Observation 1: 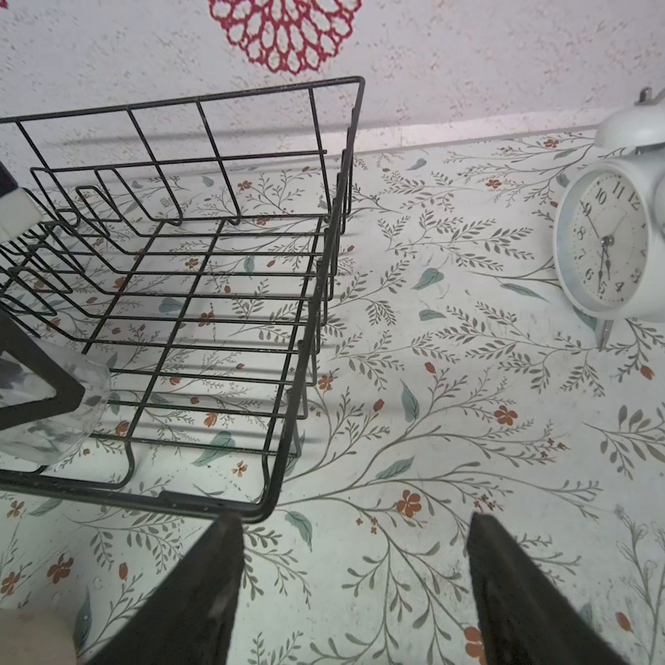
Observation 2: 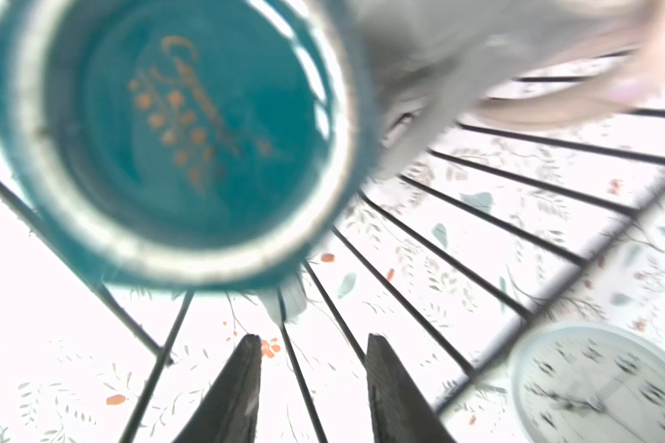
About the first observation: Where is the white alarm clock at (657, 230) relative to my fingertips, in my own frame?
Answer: Right 174 millimeters, up 36 millimeters and forward 147 millimeters.
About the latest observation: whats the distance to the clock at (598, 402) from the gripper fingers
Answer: 229 millimeters.
